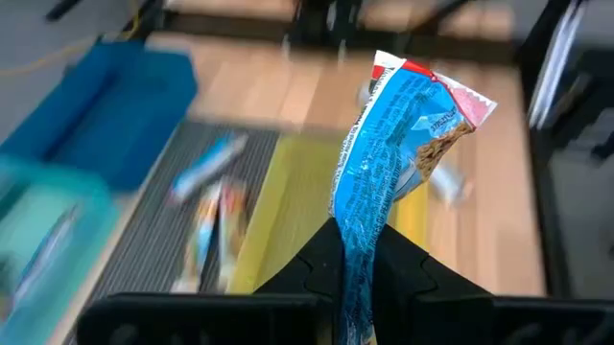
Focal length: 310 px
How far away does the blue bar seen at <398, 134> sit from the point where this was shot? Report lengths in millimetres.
approx. 85 millimetres
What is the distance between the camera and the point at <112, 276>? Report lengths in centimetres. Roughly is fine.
approx. 38 centimetres
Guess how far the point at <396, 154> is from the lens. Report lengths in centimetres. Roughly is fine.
approx. 8 centimetres
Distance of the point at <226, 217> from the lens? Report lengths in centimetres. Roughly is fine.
approx. 39 centimetres
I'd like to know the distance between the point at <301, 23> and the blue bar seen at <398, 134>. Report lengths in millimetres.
approx. 557 millimetres
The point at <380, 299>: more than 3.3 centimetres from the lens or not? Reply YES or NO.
YES
